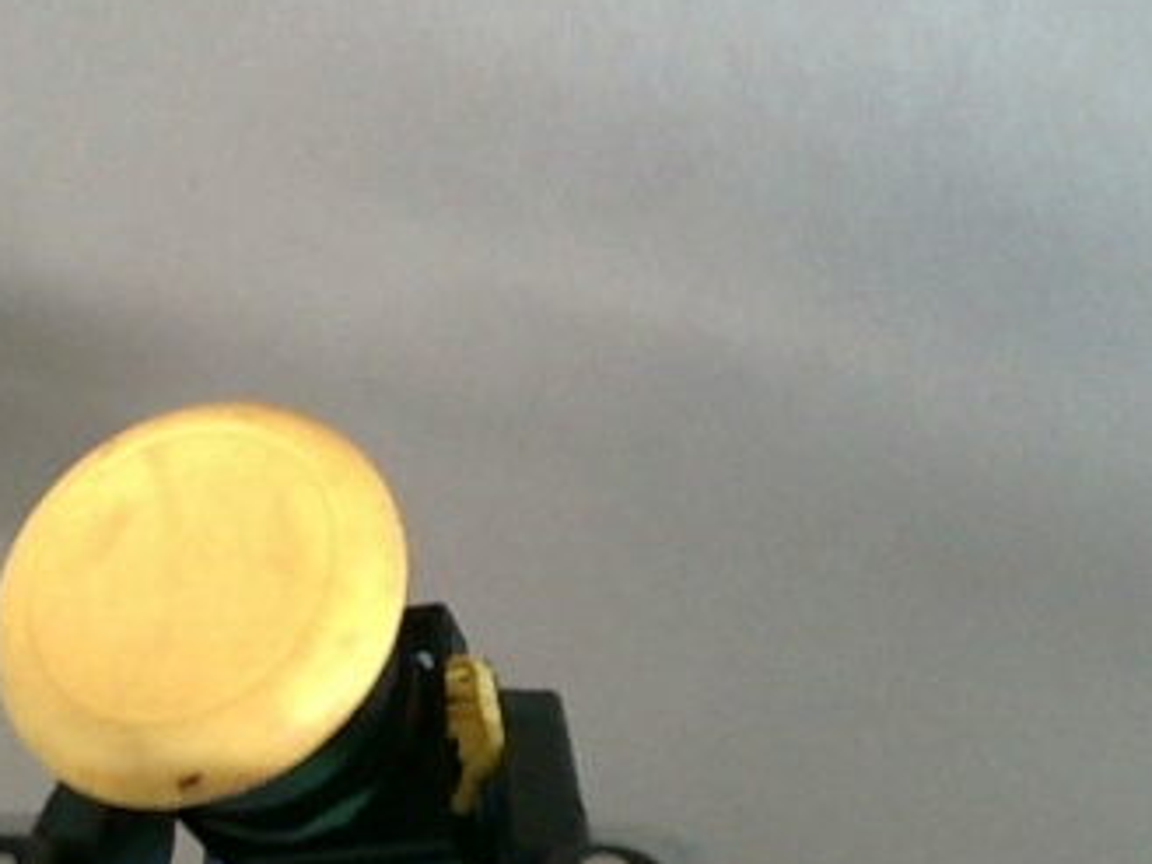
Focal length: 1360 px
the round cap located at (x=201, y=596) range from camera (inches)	4
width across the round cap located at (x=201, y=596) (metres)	0.04
